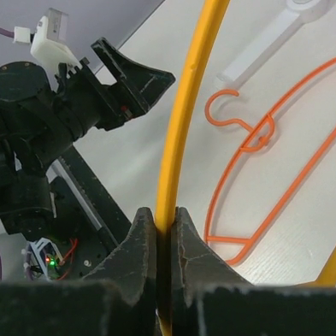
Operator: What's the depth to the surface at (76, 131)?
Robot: I'd estimate 436 millimetres.
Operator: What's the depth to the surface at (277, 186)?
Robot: I'd estimate 480 millimetres.
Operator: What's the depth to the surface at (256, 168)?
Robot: I'd estimate 503 millimetres.
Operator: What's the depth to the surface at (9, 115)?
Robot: I'd estimate 362 millimetres.
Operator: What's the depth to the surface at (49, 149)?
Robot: I'd estimate 418 millimetres.
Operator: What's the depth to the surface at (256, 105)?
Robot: I'd estimate 542 millimetres.
